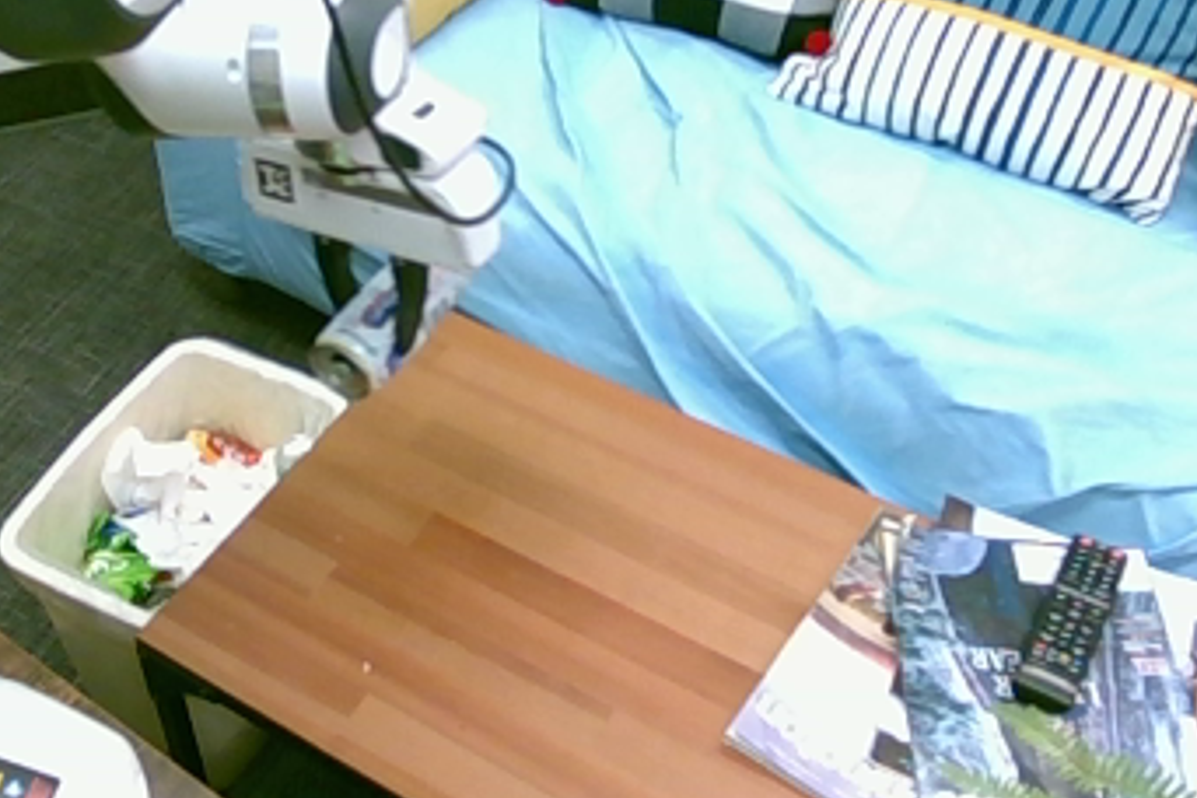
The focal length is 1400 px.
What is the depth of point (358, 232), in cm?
98.1
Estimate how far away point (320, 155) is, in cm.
92.1
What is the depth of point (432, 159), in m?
0.884
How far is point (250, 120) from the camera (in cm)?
80.8
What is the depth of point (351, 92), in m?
0.788
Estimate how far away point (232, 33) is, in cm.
78.5
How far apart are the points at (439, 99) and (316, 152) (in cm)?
8.7
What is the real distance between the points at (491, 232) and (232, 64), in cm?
23.2
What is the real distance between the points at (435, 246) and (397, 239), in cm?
3.3
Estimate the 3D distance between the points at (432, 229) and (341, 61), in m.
0.183
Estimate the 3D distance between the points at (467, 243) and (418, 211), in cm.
4.1
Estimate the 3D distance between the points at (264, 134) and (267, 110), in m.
0.025
